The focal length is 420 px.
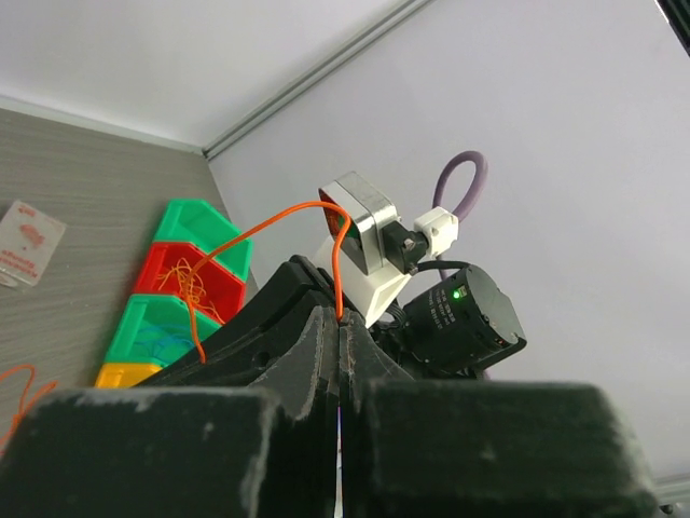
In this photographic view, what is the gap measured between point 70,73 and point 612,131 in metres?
0.919

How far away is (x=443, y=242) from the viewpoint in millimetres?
222

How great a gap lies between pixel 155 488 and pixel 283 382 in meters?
0.051

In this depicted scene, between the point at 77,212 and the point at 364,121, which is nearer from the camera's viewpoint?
the point at 77,212

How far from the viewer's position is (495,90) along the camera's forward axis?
80.9cm

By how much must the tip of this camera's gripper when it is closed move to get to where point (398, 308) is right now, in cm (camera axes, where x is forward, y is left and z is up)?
(13.0, -3.8, -1.3)

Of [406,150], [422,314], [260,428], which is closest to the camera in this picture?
[260,428]

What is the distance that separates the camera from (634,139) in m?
0.721

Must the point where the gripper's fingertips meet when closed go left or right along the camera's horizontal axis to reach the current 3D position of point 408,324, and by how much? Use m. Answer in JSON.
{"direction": "right", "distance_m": 0.044}

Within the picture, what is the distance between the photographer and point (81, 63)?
2.196ft

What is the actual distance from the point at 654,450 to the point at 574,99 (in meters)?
0.638

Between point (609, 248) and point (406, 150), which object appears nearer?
point (609, 248)

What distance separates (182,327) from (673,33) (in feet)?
3.100

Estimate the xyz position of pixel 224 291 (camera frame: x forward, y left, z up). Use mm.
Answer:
(819, 235, -59)

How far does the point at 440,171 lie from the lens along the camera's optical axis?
0.861m

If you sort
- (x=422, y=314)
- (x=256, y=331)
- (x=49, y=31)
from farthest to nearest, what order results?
(x=49, y=31) > (x=422, y=314) > (x=256, y=331)

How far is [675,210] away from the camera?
704 mm

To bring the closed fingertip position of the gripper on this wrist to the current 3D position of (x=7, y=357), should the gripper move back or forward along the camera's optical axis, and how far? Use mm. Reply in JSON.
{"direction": "forward", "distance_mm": 356}

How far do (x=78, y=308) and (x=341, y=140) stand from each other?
0.608m

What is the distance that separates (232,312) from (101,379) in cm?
25.9

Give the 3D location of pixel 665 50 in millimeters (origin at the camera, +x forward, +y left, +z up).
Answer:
(697, -531, 350)

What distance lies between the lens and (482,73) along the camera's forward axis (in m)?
0.816

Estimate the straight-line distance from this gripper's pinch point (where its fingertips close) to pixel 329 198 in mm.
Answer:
84

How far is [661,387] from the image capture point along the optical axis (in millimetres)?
727

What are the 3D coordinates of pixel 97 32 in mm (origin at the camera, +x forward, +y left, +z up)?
(633, 376, 345)

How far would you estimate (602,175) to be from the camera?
2.441ft

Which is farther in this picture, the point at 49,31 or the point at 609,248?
the point at 609,248
